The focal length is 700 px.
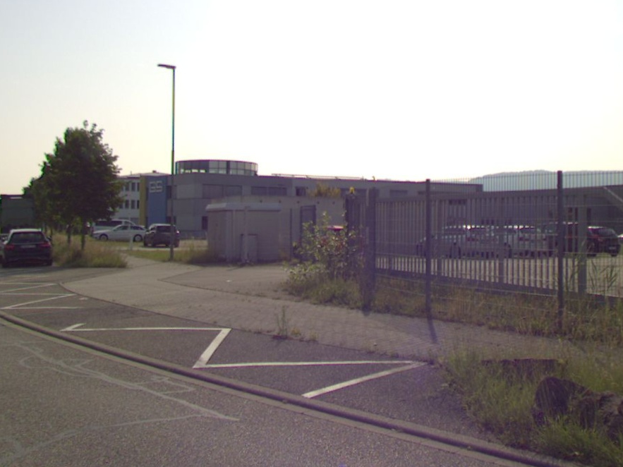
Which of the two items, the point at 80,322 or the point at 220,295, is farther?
the point at 220,295

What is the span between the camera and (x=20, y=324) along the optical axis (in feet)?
38.5

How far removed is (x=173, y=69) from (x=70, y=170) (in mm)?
5772

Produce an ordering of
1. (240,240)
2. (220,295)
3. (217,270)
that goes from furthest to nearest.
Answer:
(240,240) → (217,270) → (220,295)

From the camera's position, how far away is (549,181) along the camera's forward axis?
919 cm

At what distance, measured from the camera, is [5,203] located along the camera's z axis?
182 ft

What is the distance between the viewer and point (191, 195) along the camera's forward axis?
75236 mm

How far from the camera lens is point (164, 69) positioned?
2959cm

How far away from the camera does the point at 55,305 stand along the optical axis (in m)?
14.5

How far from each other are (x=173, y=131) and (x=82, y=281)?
33.1 feet

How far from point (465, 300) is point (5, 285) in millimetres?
14764

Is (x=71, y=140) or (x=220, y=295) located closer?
(x=220, y=295)

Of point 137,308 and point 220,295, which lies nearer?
point 137,308

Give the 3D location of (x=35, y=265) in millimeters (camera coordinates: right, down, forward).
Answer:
(-10673, 1179, 28292)

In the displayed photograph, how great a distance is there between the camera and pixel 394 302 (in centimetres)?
1211

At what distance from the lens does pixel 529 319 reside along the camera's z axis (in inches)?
376

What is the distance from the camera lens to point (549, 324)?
376 inches

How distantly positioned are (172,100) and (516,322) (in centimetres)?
2298

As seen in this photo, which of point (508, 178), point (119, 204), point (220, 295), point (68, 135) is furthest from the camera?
point (68, 135)

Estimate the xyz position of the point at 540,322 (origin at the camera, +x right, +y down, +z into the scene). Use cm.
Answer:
(307, 115, 927)

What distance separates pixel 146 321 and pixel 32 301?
5.04 metres

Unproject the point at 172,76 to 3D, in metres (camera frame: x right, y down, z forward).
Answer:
(-5.79, -6.45, 29.83)

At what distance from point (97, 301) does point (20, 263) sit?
1393 cm
